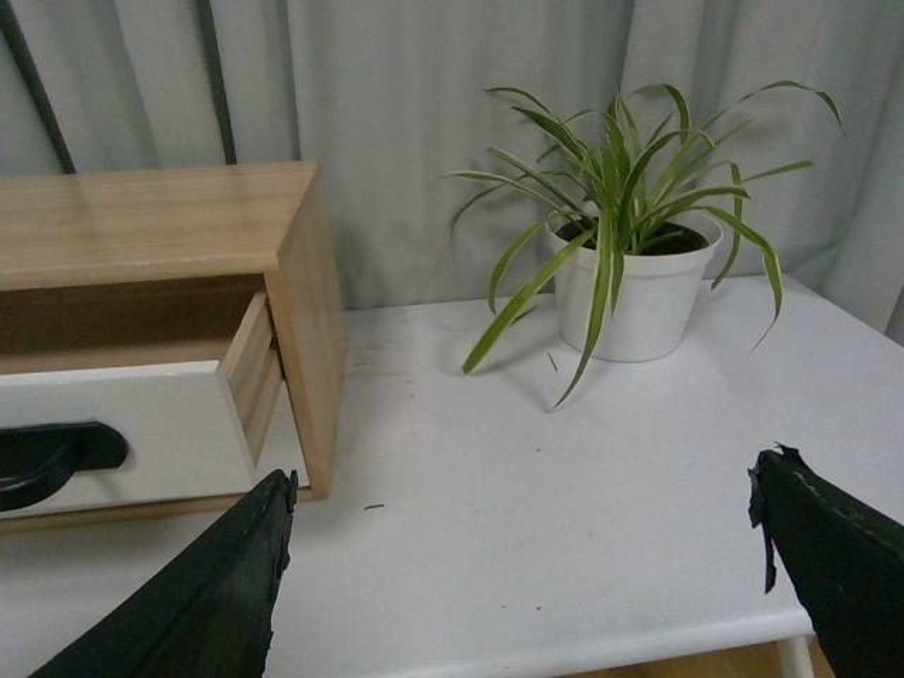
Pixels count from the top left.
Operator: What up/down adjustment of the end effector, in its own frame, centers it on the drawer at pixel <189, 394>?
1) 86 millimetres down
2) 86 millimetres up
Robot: 1
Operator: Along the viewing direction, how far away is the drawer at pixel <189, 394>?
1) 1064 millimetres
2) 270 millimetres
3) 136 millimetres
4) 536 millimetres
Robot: 2
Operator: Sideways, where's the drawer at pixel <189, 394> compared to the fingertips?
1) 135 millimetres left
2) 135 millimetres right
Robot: 1
